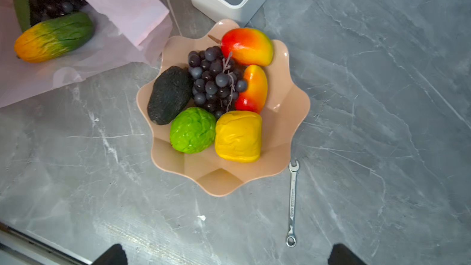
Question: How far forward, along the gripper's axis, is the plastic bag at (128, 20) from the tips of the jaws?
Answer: Roughly 21.0 centimeters.

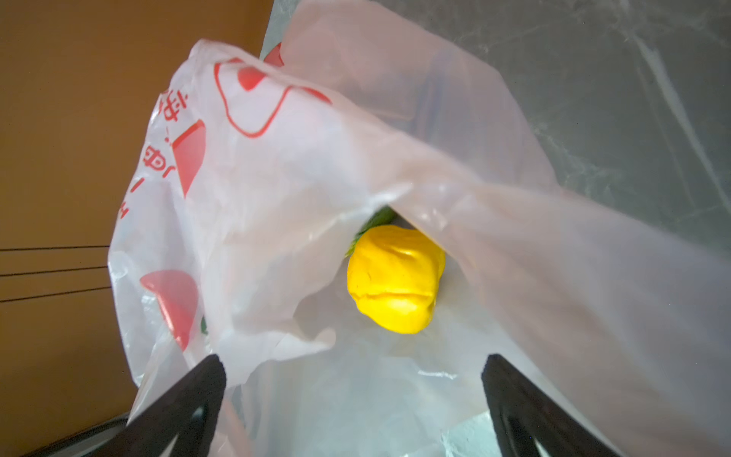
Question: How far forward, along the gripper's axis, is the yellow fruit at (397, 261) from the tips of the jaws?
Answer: Roughly 8.0 centimeters.

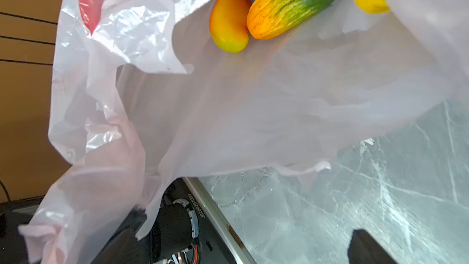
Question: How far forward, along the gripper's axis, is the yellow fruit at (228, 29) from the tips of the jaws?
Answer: Roughly 22.3 centimeters.

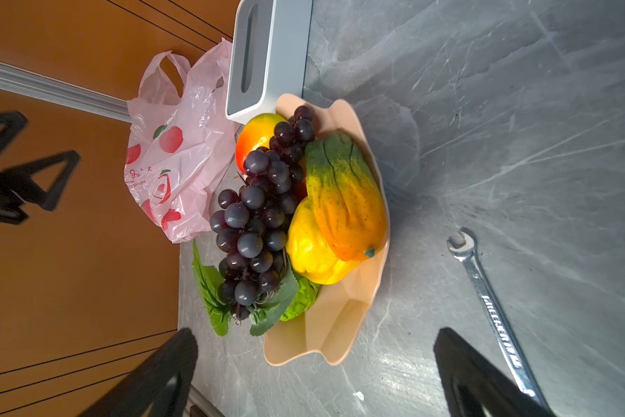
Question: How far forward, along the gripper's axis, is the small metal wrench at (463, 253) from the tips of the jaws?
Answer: Roughly 8.5 centimeters.

